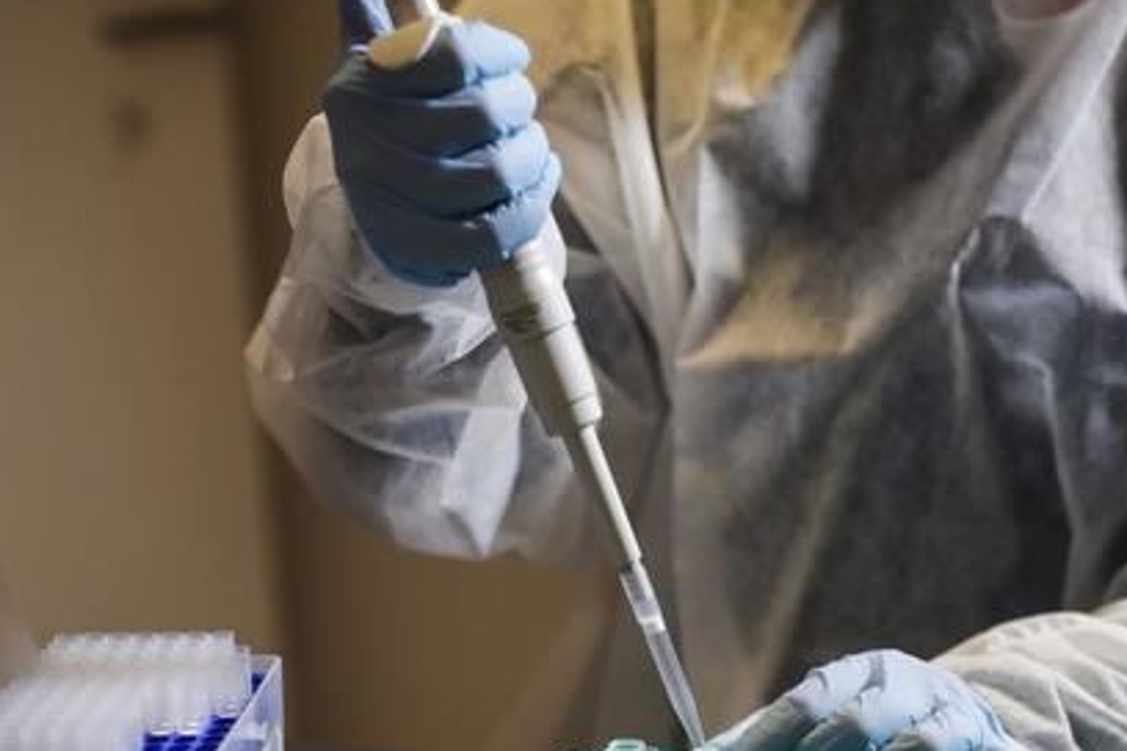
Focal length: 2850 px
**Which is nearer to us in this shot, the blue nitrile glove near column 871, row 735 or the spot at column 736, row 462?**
blue nitrile glove near column 871, row 735

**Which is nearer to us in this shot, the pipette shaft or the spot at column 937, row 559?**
pipette shaft

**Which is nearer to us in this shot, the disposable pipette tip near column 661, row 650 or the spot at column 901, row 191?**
disposable pipette tip near column 661, row 650

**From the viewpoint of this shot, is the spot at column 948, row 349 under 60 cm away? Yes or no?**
No.

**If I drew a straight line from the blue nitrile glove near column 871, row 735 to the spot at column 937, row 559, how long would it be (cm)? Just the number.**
23.9

